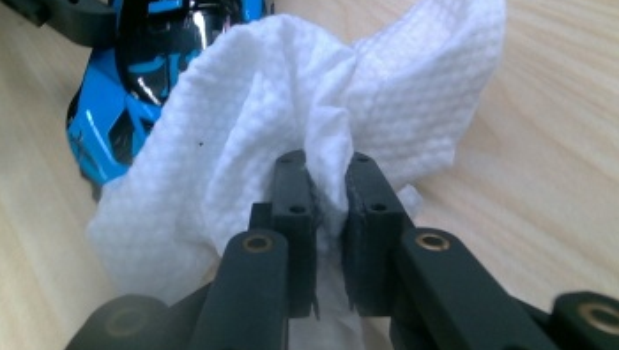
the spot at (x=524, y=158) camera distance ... 0.121 m
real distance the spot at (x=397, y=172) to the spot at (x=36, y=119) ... 0.146 m
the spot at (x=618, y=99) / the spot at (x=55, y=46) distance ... 0.225 m
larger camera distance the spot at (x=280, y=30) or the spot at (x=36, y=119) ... The spot at (x=36, y=119)
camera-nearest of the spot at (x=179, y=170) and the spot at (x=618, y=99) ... The spot at (x=179, y=170)
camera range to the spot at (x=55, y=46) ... 0.171 m
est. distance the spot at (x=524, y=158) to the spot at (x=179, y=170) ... 0.102 m
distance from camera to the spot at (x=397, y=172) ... 0.099 m
